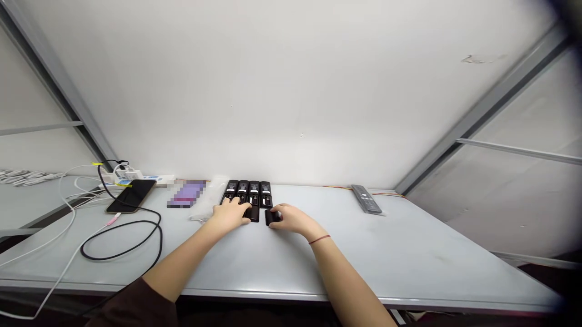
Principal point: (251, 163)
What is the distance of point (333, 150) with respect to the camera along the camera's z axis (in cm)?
55.8

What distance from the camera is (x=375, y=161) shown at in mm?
554

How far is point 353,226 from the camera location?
428mm

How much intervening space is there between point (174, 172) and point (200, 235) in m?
0.386

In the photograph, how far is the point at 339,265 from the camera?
247 mm

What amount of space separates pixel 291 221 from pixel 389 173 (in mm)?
525

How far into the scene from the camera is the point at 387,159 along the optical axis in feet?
1.794

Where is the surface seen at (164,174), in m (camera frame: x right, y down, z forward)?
(-0.346, 0.057, 0.571)

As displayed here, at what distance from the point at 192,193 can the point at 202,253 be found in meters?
0.275

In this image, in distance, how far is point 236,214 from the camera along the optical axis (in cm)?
32.3

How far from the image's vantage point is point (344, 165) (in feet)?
1.881

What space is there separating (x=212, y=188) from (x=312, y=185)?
0.406 meters

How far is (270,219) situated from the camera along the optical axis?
0.407 meters

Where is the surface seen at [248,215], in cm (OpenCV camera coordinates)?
(-0.7, 19.9, 42.0)

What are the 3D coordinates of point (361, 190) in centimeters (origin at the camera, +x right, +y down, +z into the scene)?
(41.5, 13.4, 54.4)

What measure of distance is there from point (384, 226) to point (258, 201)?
0.372m

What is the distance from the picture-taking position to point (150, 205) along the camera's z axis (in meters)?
0.452

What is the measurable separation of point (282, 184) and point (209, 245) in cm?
40.3

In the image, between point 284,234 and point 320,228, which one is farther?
point 284,234
